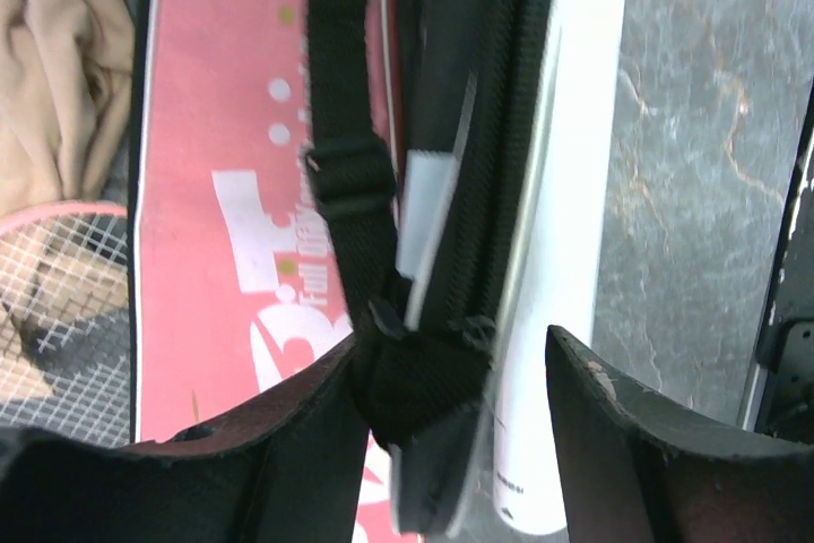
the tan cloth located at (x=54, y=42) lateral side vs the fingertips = left
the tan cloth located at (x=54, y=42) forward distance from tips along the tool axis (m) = 0.176
